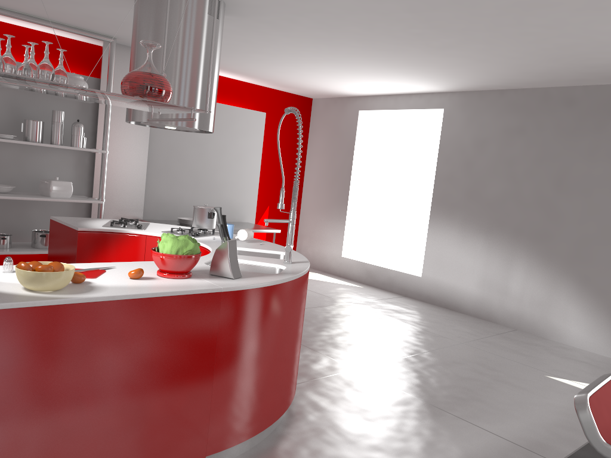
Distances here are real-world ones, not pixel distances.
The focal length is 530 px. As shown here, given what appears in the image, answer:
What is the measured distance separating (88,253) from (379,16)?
2676 mm

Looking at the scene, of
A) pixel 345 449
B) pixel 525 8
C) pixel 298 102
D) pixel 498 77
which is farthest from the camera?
pixel 298 102

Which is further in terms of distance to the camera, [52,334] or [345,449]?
[345,449]

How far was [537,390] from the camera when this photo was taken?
3.98 metres

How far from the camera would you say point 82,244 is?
366 cm

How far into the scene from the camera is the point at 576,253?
209 inches

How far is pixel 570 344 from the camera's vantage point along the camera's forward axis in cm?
534

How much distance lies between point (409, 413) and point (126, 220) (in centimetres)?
253

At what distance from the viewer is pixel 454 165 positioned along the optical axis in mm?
6341

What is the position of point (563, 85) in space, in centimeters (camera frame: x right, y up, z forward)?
(263, 146, 538)

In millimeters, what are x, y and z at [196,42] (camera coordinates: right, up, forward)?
(-758, 1299, 3685)

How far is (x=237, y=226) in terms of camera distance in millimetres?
6645

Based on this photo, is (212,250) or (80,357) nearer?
(80,357)

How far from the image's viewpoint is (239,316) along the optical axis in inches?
95.1

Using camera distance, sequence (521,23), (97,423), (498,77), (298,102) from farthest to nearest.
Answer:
(298,102)
(498,77)
(521,23)
(97,423)

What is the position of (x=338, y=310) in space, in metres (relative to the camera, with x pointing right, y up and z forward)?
(0.35, -0.88, 5.73)

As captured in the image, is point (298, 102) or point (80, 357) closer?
point (80, 357)

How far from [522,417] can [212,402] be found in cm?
217

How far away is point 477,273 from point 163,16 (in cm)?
434

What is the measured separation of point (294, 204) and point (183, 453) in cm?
145

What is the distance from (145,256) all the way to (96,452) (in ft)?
6.28

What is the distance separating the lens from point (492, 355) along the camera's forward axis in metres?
4.72

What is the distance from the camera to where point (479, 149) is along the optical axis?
240 inches
